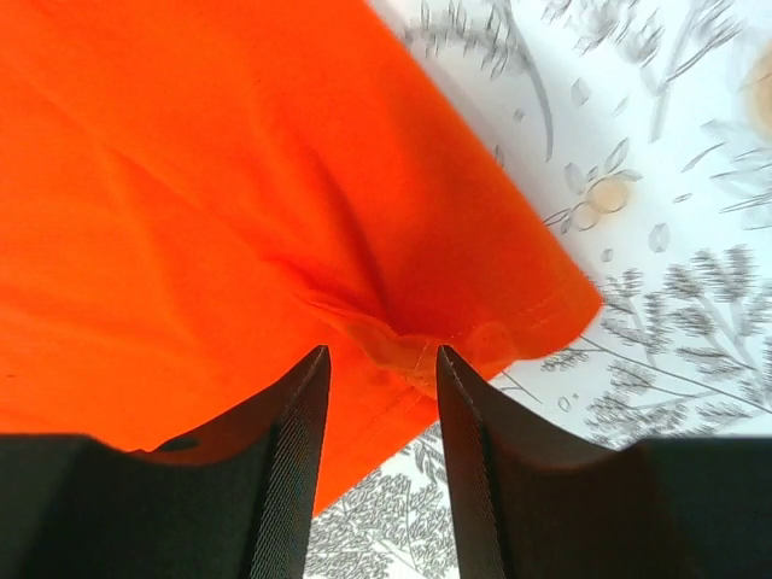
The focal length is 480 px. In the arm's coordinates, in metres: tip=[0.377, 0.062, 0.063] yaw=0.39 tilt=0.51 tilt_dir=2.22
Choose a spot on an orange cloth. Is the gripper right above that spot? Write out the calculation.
Orange cloth: pixel (243, 186)
Where the gripper would land: (397, 305)
Offset right in the image ≈ -0.058 m
Offset up in the image ≈ 0.045 m
Image right, in the arm's axes = (cos(yaw), sin(yaw)) = (cos(0.39), sin(0.39)) = (0.925, 0.380)
Image up, in the arm's axes = (-sin(yaw), cos(yaw)) = (-0.380, 0.925)
Move = offset right × image right + offset up × image up = -0.058 × (0.925, 0.380) + 0.045 × (-0.380, 0.925) = (-0.071, 0.020) m
New position = tip + move = (0.377, 0.062) + (-0.071, 0.020) = (0.306, 0.082) m
Distance to move = √((-0.071)² + 0.020²) = 0.074 m
Lined up (within 0.02 m)? 0.074 ≥ 0.02, so no
